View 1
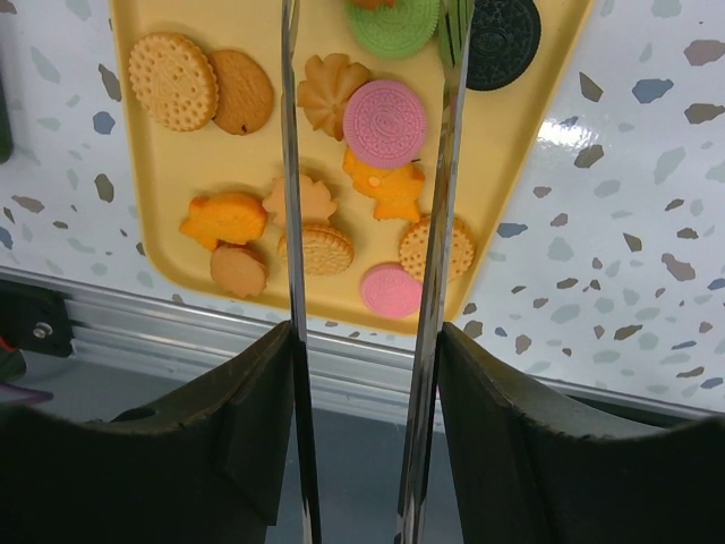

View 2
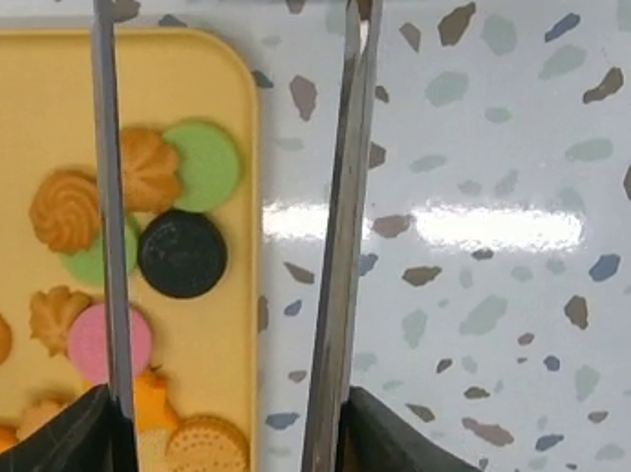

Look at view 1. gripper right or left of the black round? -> left
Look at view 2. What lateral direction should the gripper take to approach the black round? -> left
